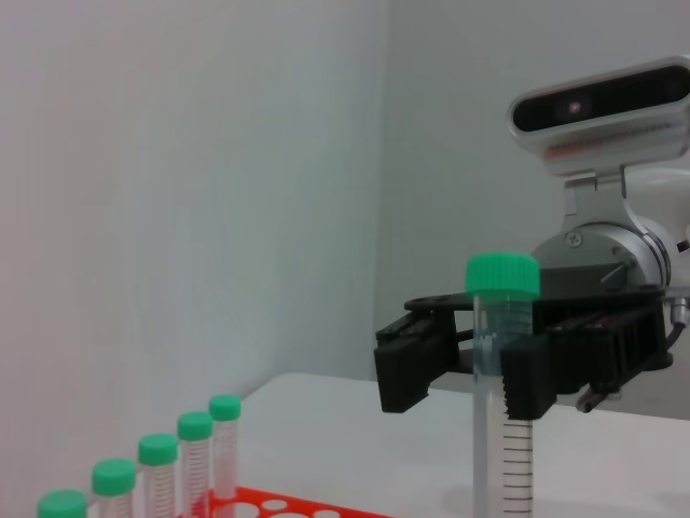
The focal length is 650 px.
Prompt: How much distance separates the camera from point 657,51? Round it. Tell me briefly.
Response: Looks like 94 cm.

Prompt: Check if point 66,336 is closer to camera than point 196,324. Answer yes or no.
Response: Yes

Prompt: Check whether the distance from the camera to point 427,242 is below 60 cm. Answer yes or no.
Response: No

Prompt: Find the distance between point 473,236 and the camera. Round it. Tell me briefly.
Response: 105 cm from the camera.

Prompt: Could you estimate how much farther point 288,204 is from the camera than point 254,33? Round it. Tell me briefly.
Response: About 11 cm further away.

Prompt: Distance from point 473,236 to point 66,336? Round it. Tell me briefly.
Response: About 71 cm apart.

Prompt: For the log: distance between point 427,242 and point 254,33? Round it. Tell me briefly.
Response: ~49 cm

